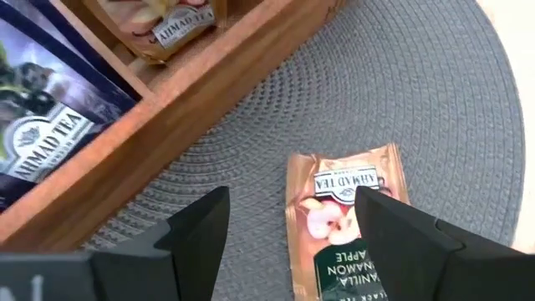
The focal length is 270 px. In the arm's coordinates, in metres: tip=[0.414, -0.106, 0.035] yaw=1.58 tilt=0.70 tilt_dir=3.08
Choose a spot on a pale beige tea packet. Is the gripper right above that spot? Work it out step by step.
Pale beige tea packet: at (344, 219)
Spot straight below the gripper: (286, 210)
Offset right in the image ~ 0.029 m
Offset up in the image ~ -0.004 m
Image right, in the arm's axes = (cos(yaw), sin(yaw)) = (cos(1.58), sin(1.58)) = (-0.009, 1.000)
Image up, in the arm's axes = (-sin(yaw), cos(yaw)) = (-1.000, -0.009)
Move = offset right * image right + offset up * image up = 0.029 * (-0.009, 1.000) + (-0.004) * (-1.000, -0.009) = (0.004, 0.029) m
Goal = tip + move = (0.414, -0.106) + (0.004, 0.029) = (0.418, -0.077) m
Distance to move = sqrt(0.004**2 + 0.029**2) = 0.029 m
Lined up (within 0.02 m)? 0.029 >= 0.02, so no
